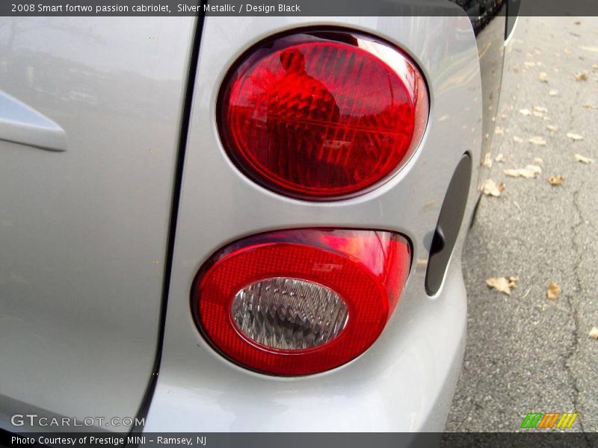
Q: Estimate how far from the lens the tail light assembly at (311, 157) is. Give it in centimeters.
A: 64.9 centimeters
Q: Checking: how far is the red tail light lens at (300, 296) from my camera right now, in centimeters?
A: 68.4 centimeters
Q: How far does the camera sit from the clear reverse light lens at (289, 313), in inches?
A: 27.2 inches
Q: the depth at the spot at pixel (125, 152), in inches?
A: 25.9 inches
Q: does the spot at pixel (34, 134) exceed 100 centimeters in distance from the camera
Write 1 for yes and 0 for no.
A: 0
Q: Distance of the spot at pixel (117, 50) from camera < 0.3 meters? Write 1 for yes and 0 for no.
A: 0
